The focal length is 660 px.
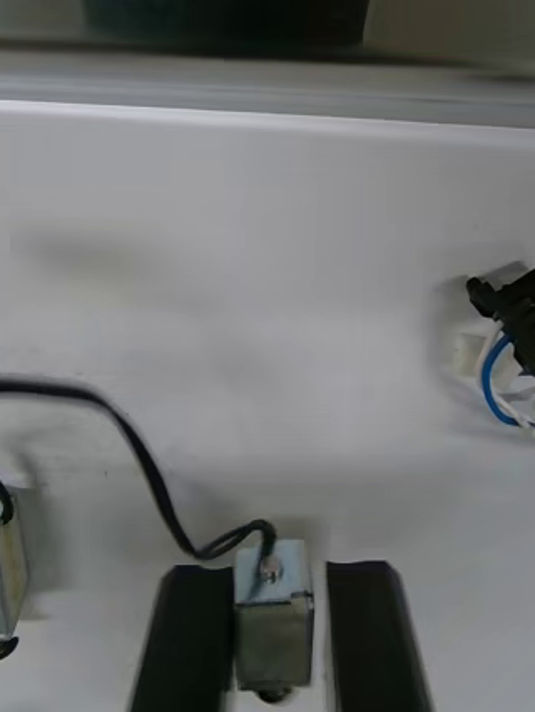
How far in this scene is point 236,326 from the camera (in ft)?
0.30

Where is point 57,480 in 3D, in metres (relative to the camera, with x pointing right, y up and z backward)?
(-0.032, -0.018, -0.103)

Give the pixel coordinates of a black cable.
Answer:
(39, 388)

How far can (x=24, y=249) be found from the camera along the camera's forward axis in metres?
0.08

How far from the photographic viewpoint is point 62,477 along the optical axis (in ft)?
0.34

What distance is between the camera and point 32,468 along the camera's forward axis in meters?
0.10

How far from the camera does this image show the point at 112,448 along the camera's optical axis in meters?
0.10

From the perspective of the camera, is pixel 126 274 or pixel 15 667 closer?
pixel 126 274

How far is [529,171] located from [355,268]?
26 millimetres

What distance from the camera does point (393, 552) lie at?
0.382 feet

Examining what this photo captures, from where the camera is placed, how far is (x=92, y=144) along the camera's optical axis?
76 mm

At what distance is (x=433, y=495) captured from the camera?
11.0 cm

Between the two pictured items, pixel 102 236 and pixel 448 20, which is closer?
pixel 448 20

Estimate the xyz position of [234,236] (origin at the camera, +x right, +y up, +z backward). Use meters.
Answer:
(-0.004, 0.015, -0.083)

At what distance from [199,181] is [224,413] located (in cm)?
3.5

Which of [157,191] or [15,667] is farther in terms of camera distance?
[15,667]

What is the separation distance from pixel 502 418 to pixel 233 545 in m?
0.05
